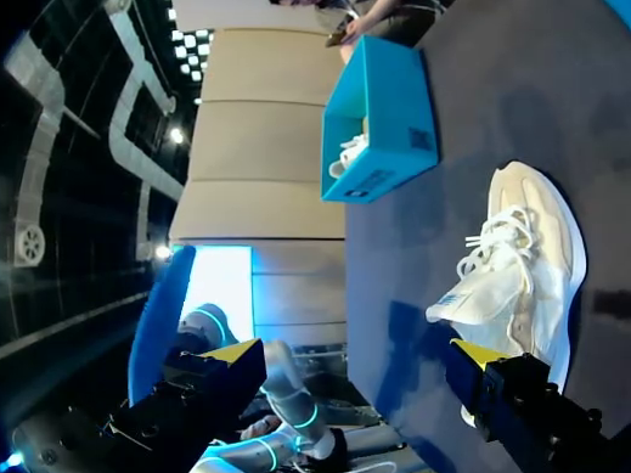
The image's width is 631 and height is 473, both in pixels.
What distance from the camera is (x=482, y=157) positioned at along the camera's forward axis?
30.8 centimetres

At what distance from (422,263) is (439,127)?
0.269m

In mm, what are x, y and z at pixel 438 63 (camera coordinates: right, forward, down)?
(229, 387, -357)

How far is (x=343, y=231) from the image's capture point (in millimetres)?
2109

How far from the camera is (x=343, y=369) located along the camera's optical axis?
2.105 metres

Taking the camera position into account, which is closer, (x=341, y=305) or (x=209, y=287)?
(x=209, y=287)

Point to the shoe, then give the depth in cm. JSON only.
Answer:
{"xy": [524, 255], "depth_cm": 16.5}

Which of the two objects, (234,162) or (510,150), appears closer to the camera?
(510,150)

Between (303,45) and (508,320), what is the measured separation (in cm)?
288.2

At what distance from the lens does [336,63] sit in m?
2.242

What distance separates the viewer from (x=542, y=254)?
0.164 metres

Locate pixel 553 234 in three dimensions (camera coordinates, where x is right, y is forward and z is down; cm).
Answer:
(21.4, 15.7, -0.6)

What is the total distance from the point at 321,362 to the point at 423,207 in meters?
2.004

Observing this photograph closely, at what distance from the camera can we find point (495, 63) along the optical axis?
246mm

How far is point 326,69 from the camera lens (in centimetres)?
224.6

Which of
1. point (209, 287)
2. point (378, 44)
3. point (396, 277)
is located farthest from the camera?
point (209, 287)

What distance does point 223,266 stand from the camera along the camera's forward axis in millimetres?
1800

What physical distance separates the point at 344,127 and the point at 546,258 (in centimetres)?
72.2
